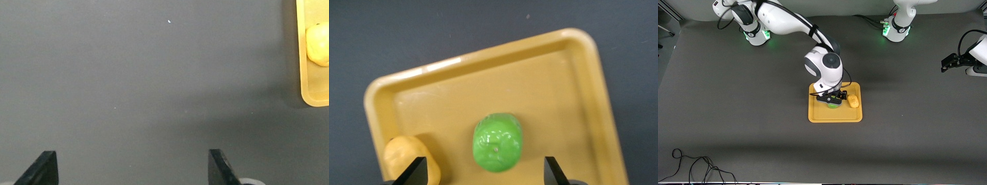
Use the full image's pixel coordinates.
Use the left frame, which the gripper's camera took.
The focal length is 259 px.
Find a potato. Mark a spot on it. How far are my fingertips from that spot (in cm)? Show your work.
Where the fingertips would meet: pixel (133, 166), depth ~ 16.4 cm
Potato: pixel (322, 44), depth ~ 50.5 cm
Forward = object depth - fingertip depth = 50.5 - 16.4 = 34.1 cm
Right of the fingertips ~ 35.1 cm
Down from the fingertips ~ -11.1 cm
Total distance = sqrt(forward**2 + right**2 + down**2) = sqrt(34.1**2 + 35.1**2 + (-11.1)**2) = 50.2 cm
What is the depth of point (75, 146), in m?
0.600
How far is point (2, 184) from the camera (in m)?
0.619
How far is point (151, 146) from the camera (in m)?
0.596
